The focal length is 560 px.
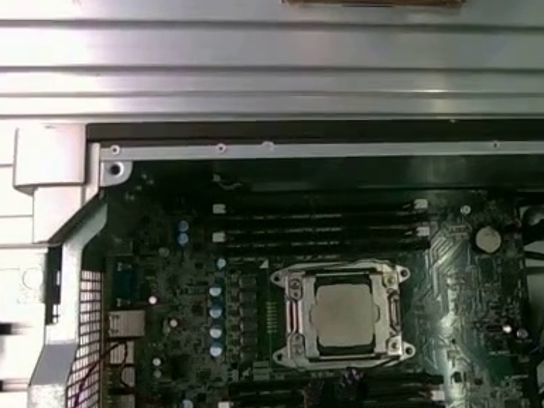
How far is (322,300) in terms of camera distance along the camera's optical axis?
0.406 m

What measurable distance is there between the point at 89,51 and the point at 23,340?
9.04 inches

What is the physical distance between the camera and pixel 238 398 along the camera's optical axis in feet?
1.298

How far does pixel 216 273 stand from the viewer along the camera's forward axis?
0.413 metres

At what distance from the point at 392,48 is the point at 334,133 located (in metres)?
0.230

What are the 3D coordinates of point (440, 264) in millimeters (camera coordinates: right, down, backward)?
(128, 46, -420)

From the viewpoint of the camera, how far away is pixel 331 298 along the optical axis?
1.333ft

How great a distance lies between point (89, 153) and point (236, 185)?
15.2 centimetres

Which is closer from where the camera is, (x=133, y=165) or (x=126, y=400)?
(x=133, y=165)

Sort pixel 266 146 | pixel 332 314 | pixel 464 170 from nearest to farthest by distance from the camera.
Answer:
1. pixel 266 146
2. pixel 464 170
3. pixel 332 314

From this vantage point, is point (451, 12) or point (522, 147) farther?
point (451, 12)

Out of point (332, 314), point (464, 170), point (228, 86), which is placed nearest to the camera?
point (464, 170)

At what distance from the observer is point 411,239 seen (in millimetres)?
418

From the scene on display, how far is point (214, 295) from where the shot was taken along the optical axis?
0.406m

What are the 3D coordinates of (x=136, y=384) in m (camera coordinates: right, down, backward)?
(-0.093, 0.124, -0.391)

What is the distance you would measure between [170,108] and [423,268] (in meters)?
0.234

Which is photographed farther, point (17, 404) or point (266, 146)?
point (17, 404)

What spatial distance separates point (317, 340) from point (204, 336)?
8.1 cm

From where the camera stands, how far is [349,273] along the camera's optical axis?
1.346ft

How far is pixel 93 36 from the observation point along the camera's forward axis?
0.461 meters

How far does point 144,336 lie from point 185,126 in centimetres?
19.1

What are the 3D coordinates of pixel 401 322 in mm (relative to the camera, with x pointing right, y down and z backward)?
(96, 88, -412)

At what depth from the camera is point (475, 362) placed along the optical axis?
410 mm
